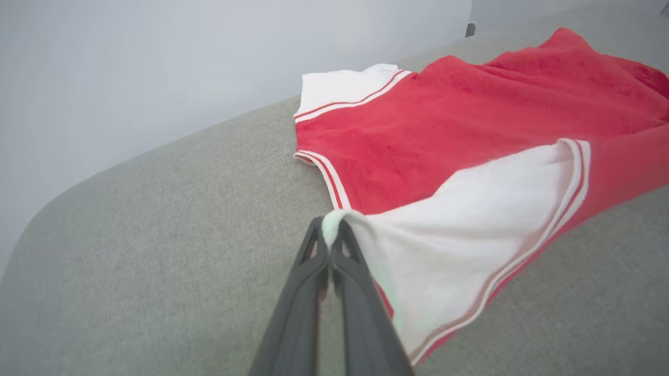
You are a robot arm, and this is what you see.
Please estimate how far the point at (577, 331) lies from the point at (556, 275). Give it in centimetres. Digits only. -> 3.8
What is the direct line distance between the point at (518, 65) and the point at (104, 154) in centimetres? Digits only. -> 75.8
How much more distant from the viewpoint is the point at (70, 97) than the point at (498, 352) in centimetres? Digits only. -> 26.8
